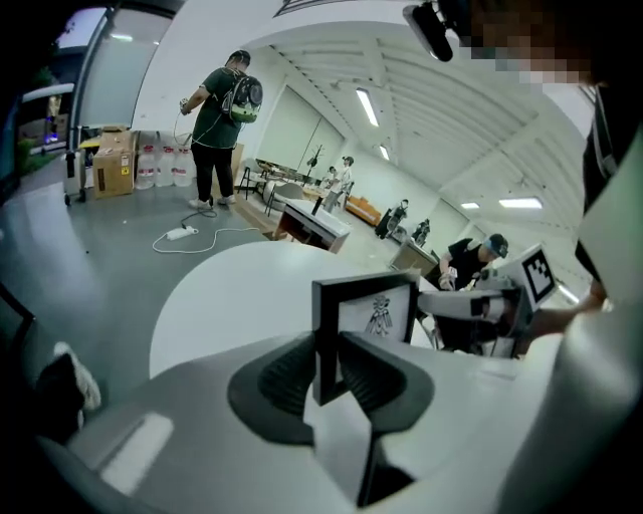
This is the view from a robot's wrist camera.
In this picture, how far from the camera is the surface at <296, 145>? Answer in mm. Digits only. 3629
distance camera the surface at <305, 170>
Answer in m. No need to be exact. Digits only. 4.59
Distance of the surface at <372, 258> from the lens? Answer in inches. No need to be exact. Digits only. 136
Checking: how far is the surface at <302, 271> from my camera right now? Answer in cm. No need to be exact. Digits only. 33
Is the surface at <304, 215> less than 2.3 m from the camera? Yep.
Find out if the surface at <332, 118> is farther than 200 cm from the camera Yep.
